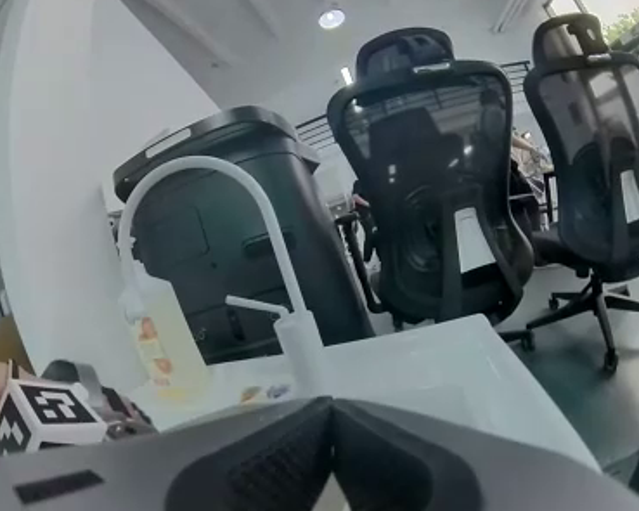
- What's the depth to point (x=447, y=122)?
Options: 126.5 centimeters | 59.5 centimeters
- 59.5 centimeters
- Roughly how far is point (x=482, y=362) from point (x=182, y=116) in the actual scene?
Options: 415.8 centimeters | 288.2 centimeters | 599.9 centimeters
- 288.2 centimeters
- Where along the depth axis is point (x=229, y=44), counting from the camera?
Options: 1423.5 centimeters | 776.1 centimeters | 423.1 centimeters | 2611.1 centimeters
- 423.1 centimeters
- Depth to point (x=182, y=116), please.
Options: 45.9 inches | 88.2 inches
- 88.2 inches
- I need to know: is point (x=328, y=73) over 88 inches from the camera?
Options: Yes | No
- Yes
